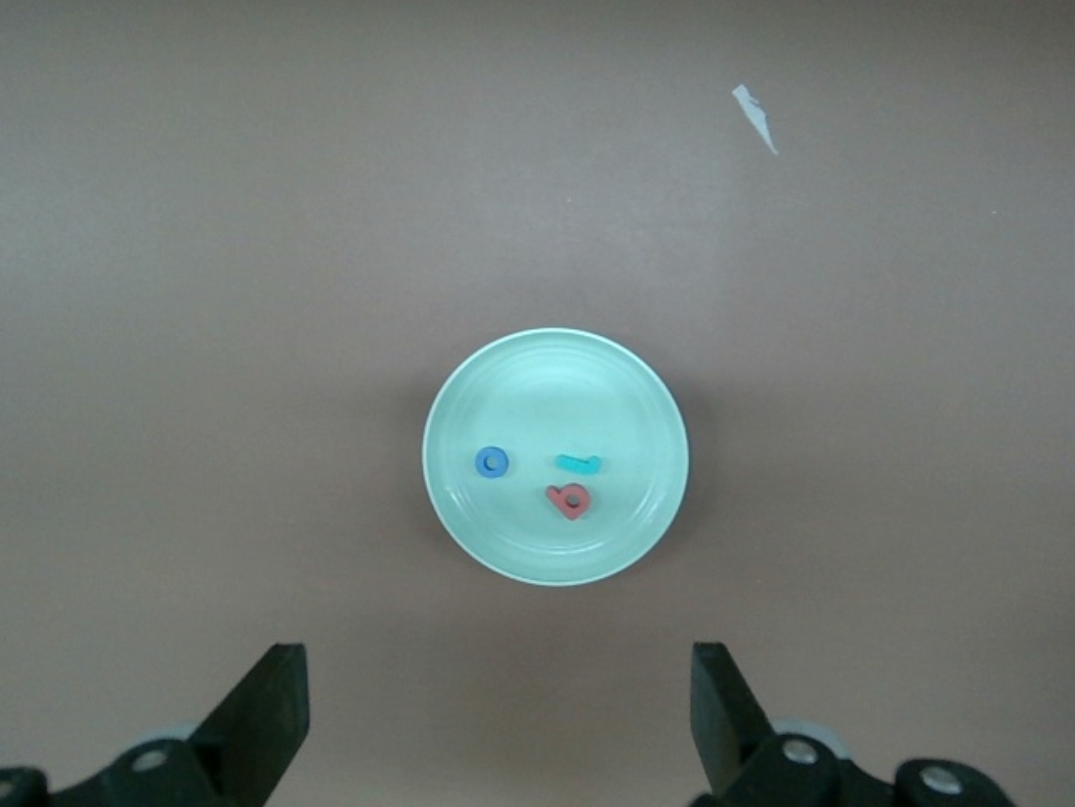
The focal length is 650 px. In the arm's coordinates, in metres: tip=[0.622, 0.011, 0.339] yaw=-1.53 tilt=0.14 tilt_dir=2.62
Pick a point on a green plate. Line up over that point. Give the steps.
Green plate: pixel (630, 395)
Where the gripper would land: (562, 400)
Error right in the image ≈ 0.051 m
Error up in the image ≈ 0.003 m
Image right, in the arm's axes = (cos(yaw), sin(yaw)) = (cos(-1.53), sin(-1.53)) = (0.041, -0.999)
Image up, in the arm's axes = (-sin(yaw), cos(yaw)) = (0.999, 0.041)
Move = error right × image right + error up × image up = 0.051 × (0.041, -0.999) + 0.003 × (0.999, 0.041) = (0.005, -0.051) m
Target = tip + move = (0.622, 0.011) + (0.005, -0.051) = (0.627, -0.040) m
Length of the move = √(0.005² + (-0.051)²) = 0.051 m
Lined up before moving (within 0.02 m)? 0.051 ≥ 0.02, so no
